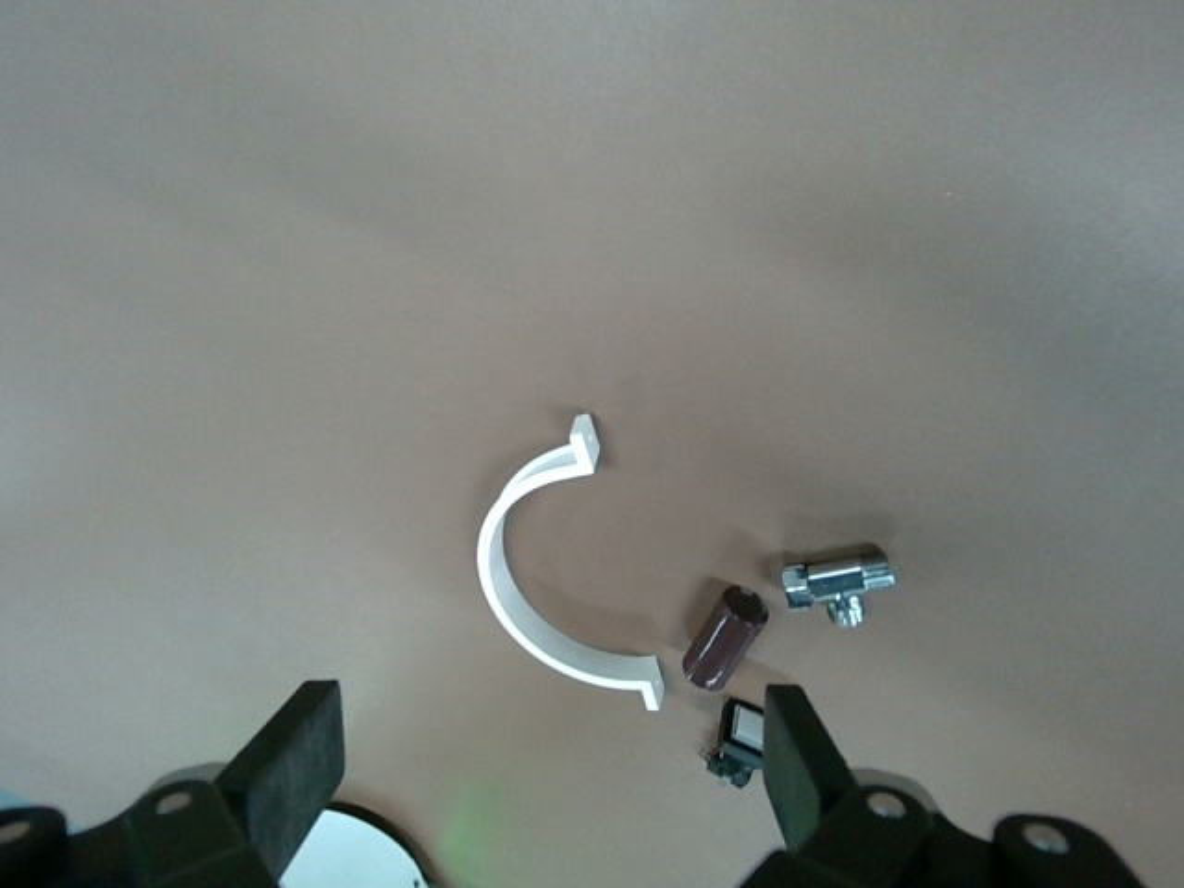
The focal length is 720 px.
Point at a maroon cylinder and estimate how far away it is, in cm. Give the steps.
Position in the image: (737, 618)
Edges: (697, 683), (754, 592)
Size in the image = sqrt((754 - 697)^2 + (683 - 592)^2) = 107 px
Actual size ≈ 6.6 cm
Distance from the camera = focal length * actual size / size in the image = 720 * 6.6 / 107 = 44.4 cm
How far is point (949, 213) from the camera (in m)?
0.316
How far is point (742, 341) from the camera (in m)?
0.361
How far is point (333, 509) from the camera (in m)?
0.468
